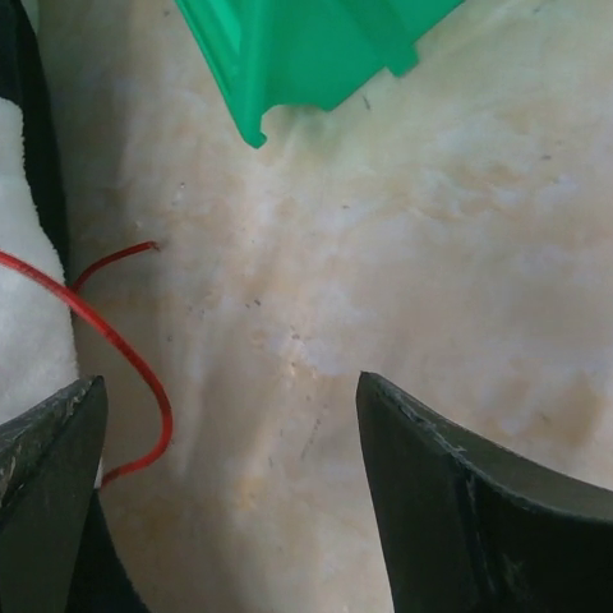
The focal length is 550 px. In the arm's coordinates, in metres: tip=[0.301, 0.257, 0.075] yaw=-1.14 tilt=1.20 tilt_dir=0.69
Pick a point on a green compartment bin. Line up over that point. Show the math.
Green compartment bin: at (293, 51)
Where the gripper would land: (326, 401)
Error right in the image ≈ 0.019 m, ignoring height (the point only appears left of the landing spot because of the viewpoint)
Error up in the image ≈ 0.103 m
Image right, in the arm's axes = (cos(yaw), sin(yaw)) = (cos(-1.14), sin(-1.14)) = (0.418, -0.909)
Image up, in the arm's axes = (-sin(yaw), cos(yaw)) = (0.909, 0.418)
Move = error right × image right + error up × image up = 0.019 × (0.418, -0.909) + 0.103 × (0.909, 0.418) = (0.102, 0.026) m
New position = tip + move = (0.301, 0.257) + (0.102, 0.026) = (0.403, 0.283) m
Distance to move = √(0.102² + 0.026²) = 0.105 m
Lined up to begin with (within 0.02 m)? 0.105 ≥ 0.02, so no
